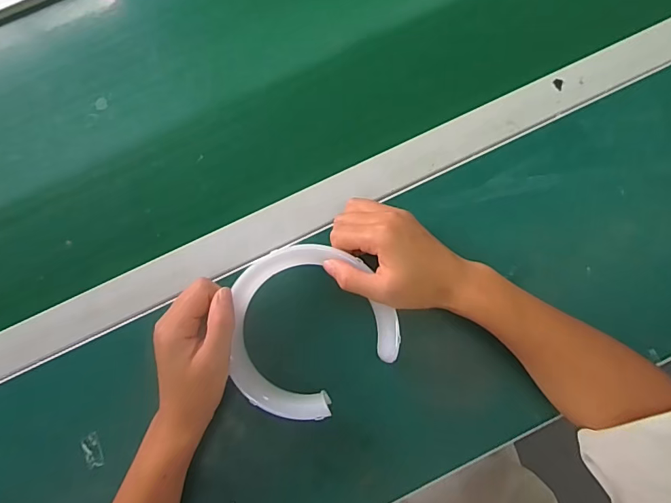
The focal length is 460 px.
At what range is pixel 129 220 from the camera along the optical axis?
453 millimetres

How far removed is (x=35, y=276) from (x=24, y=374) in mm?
91

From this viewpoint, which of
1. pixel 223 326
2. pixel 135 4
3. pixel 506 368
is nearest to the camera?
pixel 223 326

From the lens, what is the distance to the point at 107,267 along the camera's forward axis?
0.454 meters

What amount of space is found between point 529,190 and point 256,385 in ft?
1.019

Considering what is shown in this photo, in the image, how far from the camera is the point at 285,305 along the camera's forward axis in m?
0.429

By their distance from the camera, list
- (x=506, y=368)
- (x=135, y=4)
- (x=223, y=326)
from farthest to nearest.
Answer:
1. (x=135, y=4)
2. (x=506, y=368)
3. (x=223, y=326)

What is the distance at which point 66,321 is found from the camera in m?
0.434

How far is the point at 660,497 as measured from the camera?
11.13 inches

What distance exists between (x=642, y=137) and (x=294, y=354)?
393 mm

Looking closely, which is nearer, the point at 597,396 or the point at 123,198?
the point at 597,396

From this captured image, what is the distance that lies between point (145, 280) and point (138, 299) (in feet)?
0.065

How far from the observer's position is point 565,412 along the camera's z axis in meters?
0.400

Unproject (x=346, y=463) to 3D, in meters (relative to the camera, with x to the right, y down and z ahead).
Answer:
(0.010, 0.194, 0.424)

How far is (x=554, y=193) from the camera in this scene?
442 mm

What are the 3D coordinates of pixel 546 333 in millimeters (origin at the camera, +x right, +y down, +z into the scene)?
(168, 65, 367)

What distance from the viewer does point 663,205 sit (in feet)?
1.433

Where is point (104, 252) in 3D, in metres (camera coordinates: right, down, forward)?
(-0.227, 0.001, 0.454)

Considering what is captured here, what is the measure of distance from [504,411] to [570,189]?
0.219m

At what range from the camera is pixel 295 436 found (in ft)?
1.408

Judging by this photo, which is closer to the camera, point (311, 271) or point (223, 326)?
point (223, 326)

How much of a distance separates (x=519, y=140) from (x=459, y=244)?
119 millimetres
